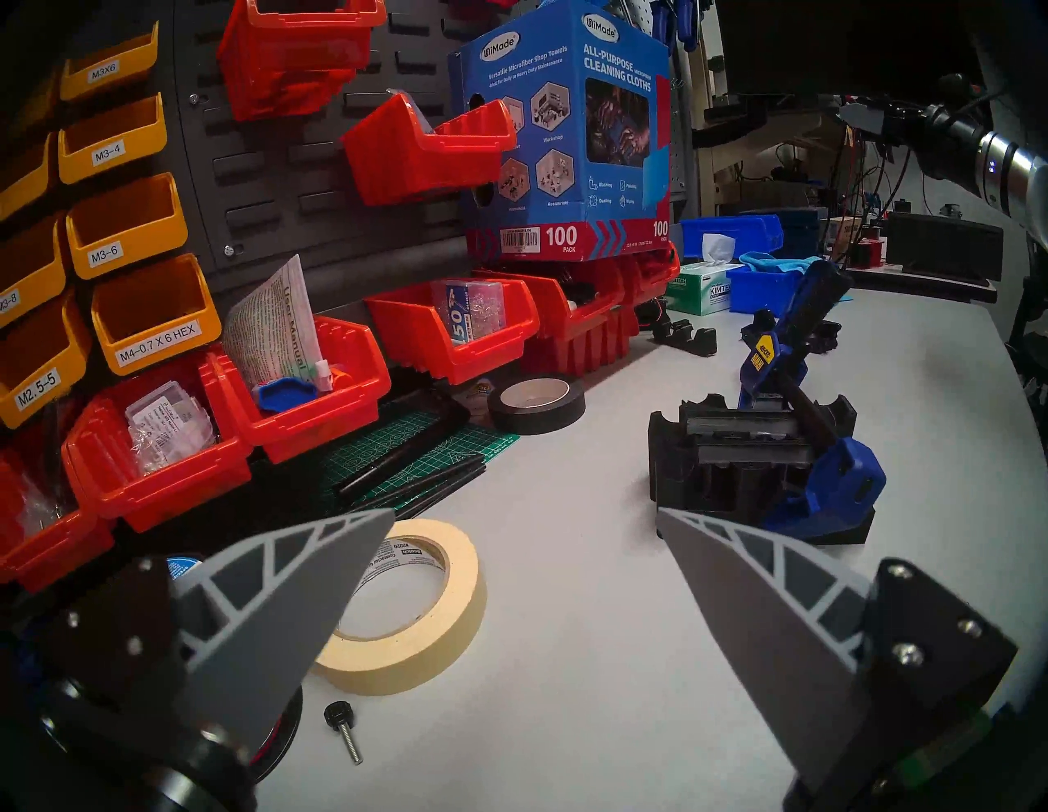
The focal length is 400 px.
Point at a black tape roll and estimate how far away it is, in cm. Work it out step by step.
Position in the image: (543, 404)
Edge pixels: (491, 415), (583, 396)
Size in pixels = √((583 - 491)² + (415 - 396)²) = 94 px
Physical size ≈ 10.1 cm
Depth = focal length · physical size / size in pixels = 400 · 10.1 / 94 = 43.0 cm
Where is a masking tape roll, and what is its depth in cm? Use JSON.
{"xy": [391, 664], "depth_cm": 18.1}
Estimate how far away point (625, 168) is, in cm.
37.7
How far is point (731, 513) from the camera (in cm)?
23.6
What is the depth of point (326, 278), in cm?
41.5
